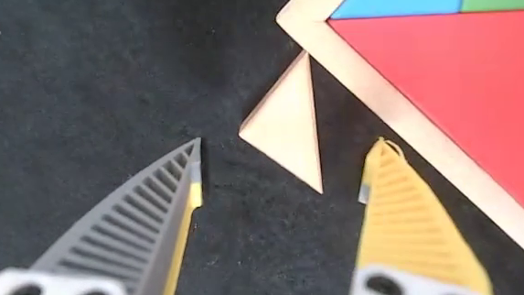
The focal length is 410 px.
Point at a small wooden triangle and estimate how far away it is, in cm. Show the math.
Pixel: (280, 125)
Endpoints: (240, 129), (316, 121)
Size in pixels = sqrt((316 - 240)^2 + (129 - 121)^2) = 76 px
Physical size ≈ 2.4 cm
Depth = focal length * physical size / size in pixels = 410 * 2.4 / 76 = 12.9 cm
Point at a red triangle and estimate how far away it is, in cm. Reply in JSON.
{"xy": [459, 65], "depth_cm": 12.0}
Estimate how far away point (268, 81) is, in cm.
13.1
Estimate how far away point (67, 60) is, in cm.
13.5
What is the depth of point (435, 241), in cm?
8.5
